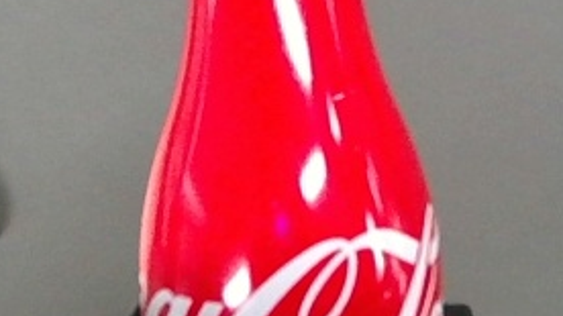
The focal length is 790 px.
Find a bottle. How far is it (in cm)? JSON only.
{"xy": [290, 290], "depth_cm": 10.9}
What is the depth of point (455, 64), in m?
0.509
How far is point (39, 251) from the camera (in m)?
0.504
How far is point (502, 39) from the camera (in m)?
0.510
